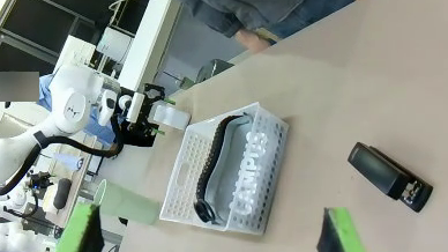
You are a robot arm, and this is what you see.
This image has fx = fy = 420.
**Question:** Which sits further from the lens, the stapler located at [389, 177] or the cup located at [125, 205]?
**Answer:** the cup

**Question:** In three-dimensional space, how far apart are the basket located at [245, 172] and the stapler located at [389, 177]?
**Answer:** 29.5cm

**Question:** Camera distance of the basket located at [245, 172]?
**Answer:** 66.4cm

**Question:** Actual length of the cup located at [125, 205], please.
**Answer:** 17.1cm

